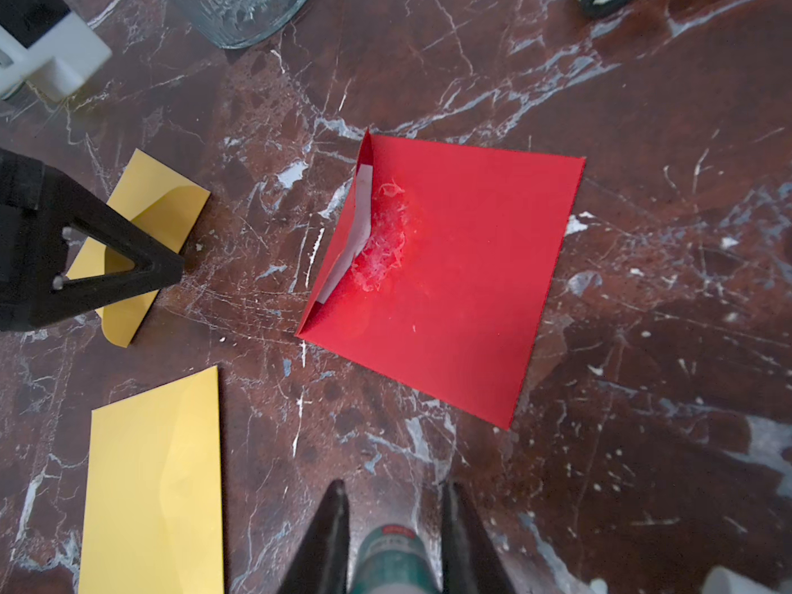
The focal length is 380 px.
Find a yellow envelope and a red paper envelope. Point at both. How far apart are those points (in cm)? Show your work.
Yellow envelope: pixel (152, 568), depth ≈ 19.7 cm
Red paper envelope: pixel (425, 304), depth ≈ 17.2 cm
Difference across the image ≈ 19.1 cm
Depth difference = 19.7 − 17.2 = 2.5 cm
Straight-line distance = √(difference across the image² + depth difference²) = √(19.1² + 2.5²) = 19.3 cm
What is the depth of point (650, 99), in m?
0.158
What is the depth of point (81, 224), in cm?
18.0
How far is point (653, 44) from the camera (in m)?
0.163
